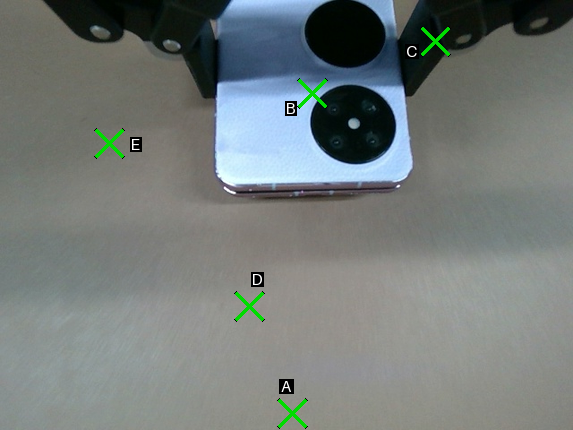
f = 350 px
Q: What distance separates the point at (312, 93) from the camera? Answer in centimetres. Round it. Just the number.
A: 13
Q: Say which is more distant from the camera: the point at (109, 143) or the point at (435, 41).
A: point at (109, 143)
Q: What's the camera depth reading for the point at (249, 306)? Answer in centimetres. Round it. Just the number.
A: 14
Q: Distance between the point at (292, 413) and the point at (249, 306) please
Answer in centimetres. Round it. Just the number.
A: 4
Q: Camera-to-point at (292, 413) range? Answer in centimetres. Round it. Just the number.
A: 13
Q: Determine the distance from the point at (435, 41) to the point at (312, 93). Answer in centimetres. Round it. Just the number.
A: 4
